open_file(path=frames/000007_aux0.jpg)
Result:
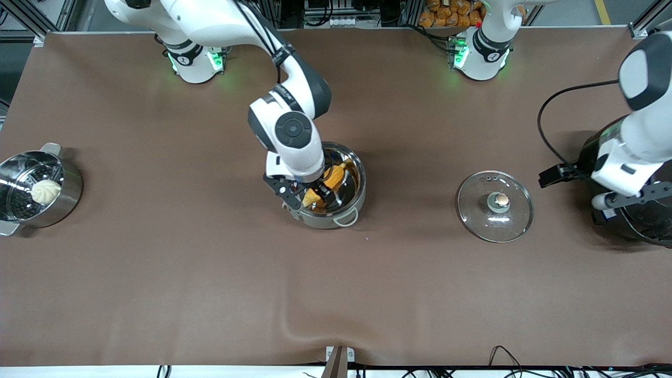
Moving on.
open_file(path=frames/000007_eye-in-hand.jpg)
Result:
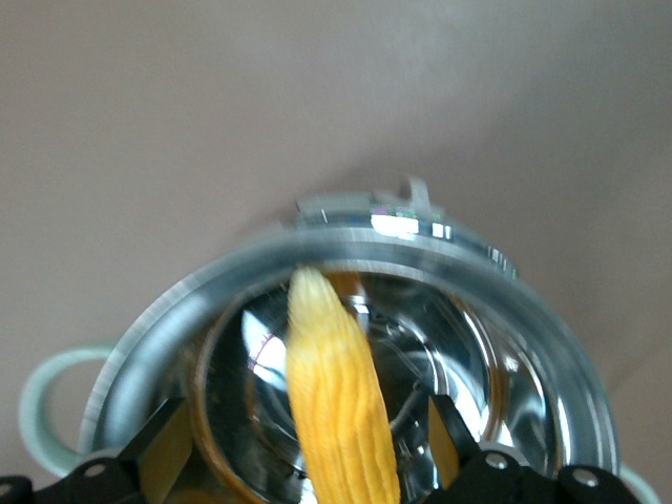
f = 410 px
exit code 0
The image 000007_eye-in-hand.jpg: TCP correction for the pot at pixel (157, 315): left by 58 millimeters, up by 37 millimeters
